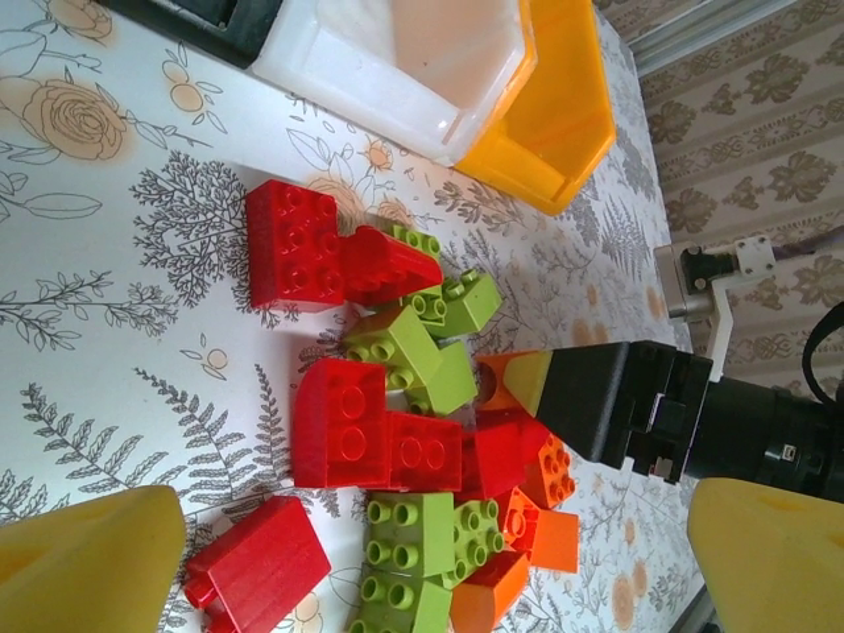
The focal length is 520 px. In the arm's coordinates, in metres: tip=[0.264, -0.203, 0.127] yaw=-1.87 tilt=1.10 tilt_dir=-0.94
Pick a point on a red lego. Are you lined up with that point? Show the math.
Red lego: pixel (256, 572)
Where the gripper would land, going straight down: (168, 505)
Offset right in the image ≈ 0.025 m
Offset up in the image ≈ -0.021 m
Image right, in the arm's axes = (cos(yaw), sin(yaw)) = (cos(-1.87), sin(-1.87)) = (-0.295, -0.956)
Image up, in the arm's axes = (-sin(yaw), cos(yaw)) = (0.956, -0.295)
Move = offset right · image right + offset up · image up = 0.025 · (-0.295, -0.956) + (-0.021) · (0.956, -0.295) = (-0.027, -0.018) m
New position = tip + move = (0.264, -0.203) + (-0.027, -0.018) = (0.237, -0.221) m
Distance to move = √((-0.027)² + (-0.018)²) = 0.032 m
Lined up (within 0.02 m)? 0.032 ≥ 0.02, so no
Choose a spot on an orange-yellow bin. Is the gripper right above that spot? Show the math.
Orange-yellow bin: pixel (543, 144)
Where the gripper would land, going straight down: (168, 505)
Offset right in the image ≈ 0.208 m
Offset up in the image ≈ 0.239 m
Image right, in the arm's axes = (cos(yaw), sin(yaw)) = (cos(-1.87), sin(-1.87)) = (-0.295, -0.956)
Image up, in the arm's axes = (-sin(yaw), cos(yaw)) = (0.956, -0.295)
Move = offset right · image right + offset up · image up = 0.208 · (-0.295, -0.956) + 0.239 · (0.956, -0.295) = (0.167, -0.269) m
New position = tip + move = (0.264, -0.203) + (0.167, -0.269) = (0.431, -0.472) m
Distance to move = √(0.167² + (-0.269)²) = 0.317 m
Lined up (within 0.02 m)? 0.317 ≥ 0.02, so no
